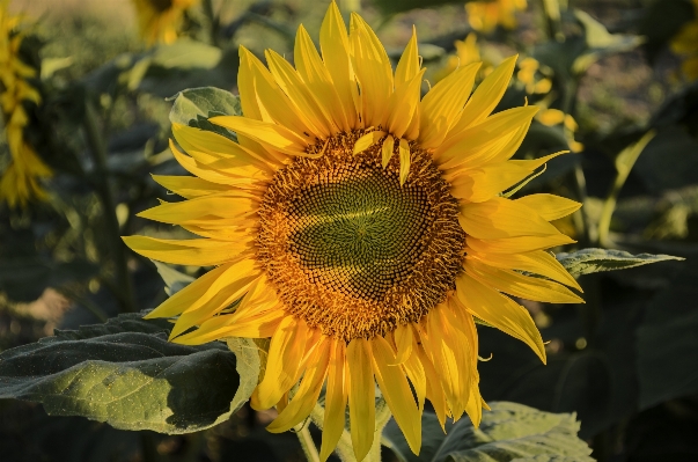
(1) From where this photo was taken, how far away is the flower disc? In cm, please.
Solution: around 76.0 cm
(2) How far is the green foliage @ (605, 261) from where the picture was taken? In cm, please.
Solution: around 70.8 cm
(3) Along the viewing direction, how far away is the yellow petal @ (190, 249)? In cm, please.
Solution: around 74.1 cm
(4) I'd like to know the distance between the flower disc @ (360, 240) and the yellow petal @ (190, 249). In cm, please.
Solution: around 9.7 cm
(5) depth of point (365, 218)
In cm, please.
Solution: around 75.9 cm
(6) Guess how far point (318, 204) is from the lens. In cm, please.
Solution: around 77.2 cm
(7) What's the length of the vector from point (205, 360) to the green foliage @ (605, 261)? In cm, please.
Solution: around 22.1 cm
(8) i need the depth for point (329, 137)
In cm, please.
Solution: around 75.6 cm
